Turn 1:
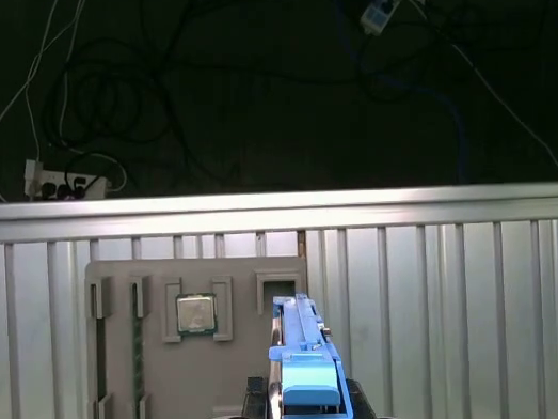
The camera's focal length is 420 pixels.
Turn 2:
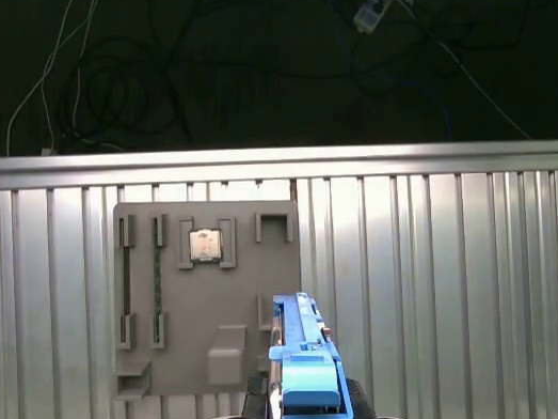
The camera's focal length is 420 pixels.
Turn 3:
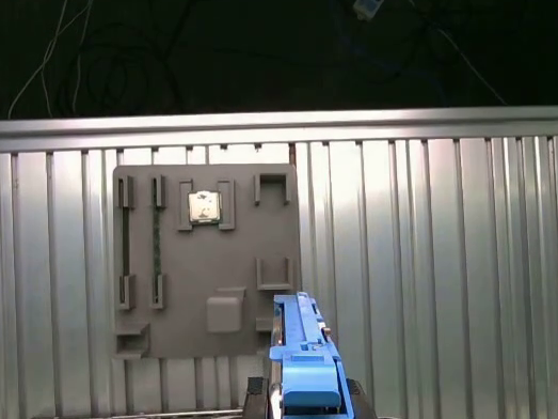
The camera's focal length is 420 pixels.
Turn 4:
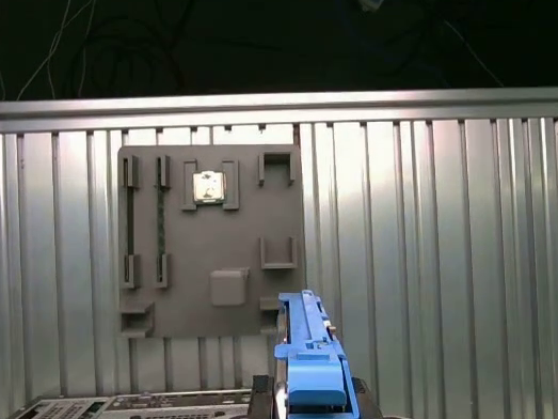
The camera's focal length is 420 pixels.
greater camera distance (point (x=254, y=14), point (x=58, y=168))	point (x=254, y=14)
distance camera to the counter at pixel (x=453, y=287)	0.495 m
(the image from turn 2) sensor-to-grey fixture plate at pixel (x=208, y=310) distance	0.470 m
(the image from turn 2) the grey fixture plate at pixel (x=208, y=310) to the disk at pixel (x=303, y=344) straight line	0.334 m
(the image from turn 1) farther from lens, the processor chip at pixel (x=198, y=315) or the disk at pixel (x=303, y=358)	the processor chip
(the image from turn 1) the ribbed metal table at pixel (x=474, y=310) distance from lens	0.417 m
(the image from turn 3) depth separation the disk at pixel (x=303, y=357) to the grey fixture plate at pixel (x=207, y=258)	0.336 m
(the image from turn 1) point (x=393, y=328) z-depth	0.411 m
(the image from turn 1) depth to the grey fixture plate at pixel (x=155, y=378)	0.385 m
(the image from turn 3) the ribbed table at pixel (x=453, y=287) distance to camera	0.497 m
